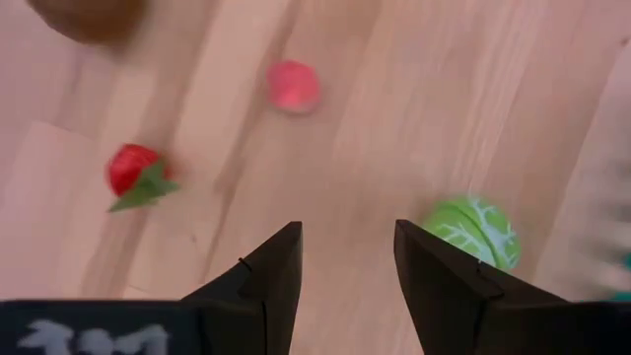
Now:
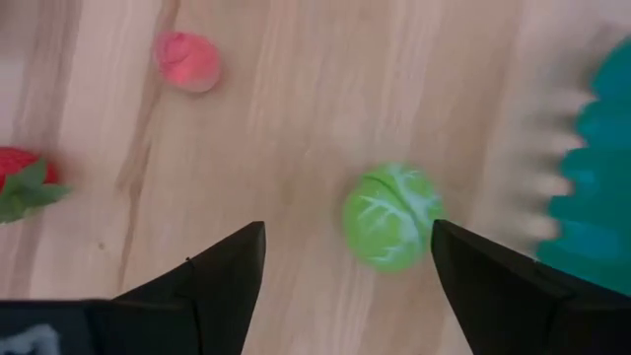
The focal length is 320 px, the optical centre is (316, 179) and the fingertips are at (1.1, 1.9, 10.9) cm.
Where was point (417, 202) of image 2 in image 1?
[495, 236]
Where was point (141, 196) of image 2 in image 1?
[234, 199]
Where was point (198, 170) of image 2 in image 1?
[286, 181]
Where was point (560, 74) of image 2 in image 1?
out of view
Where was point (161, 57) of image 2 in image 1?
[268, 78]
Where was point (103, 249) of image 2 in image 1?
[194, 242]
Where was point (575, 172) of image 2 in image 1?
out of view
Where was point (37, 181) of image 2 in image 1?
[158, 177]
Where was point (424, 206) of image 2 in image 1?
[502, 241]
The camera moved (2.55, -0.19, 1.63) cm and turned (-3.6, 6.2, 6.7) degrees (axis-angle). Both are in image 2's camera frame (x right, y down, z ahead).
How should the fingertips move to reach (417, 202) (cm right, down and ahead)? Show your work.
In image 1: (495, 236)
Lens distortion: small
Without the rotation = (495, 236) rotated by (3.6, -6.2, -6.7) degrees = (455, 195)
Parallax in x = 455 - 417 = 38 px
Pixels from centre = 455 - 316 = 139 px
Depth = (focal length · move right - pixels from centre · move ahead) / parallax = (320 · 2.55 - 139 · 1.63) / 38 = (816 - 226.57) / 38 = 589.43 / 38 = 15.5 cm
Right of the camera = (x - centre x) · depth / focal length = (417 - 316) · 15.5 / 320 = 4.9 cm
Down from the camera = (y - centre y) · depth / focal length = (202 - 179) · 15.5 / 320 = 1.1 cm
Offset = (right, down, depth) - fingertips = (4.9, 1.1, 15.5) - (1.1, 1.9, 10.9) = (3.8, -0.8, 4.6) cm
Between the fingers? no
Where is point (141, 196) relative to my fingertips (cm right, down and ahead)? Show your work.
In image 1: (234, 199)
Lens distortion: small
Without the rotation = (234, 199) rotated by (3.6, -6.2, -6.7) degrees = (198, 191)
Parallax in x = 198 - 141 = 57 px
Pixels from centre = 198 - 316 = -118 px
Depth = (focal length · move right - pixels from centre · move ahead) / parallax = (320 · 2.55 - (-118) · 1.63) / 57 = (816 - (-192.34)) / 57 = 1008.34 / 57 = 17.7 cm
Right of the camera = (x - centre x) · depth / focal length = (141 - 316) · 17.7 / 320 = -9.7 cm
Down from the camera = (y - centre y) · depth / focal length = (196 - 179) · 17.7 / 320 = 0.9 cm
Offset = (right, down, depth) - fingertips = (-9.7, 0.9, 17.7) - (1.1, 1.9, 10.9) = (-10.8, -1.0, 6.8) cm
Between the fingers? no
